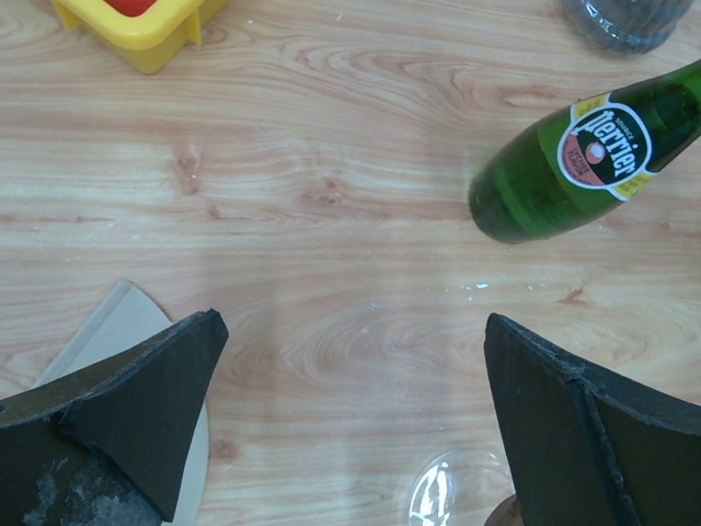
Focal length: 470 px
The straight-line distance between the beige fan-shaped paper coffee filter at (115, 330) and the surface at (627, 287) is 358 millimetres.
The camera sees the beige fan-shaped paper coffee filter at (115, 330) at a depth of 269 millimetres.
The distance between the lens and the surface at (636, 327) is 354 millimetres.
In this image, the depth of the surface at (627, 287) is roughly 359 millimetres.
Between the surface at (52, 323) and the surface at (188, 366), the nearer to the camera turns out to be the surface at (188, 366).
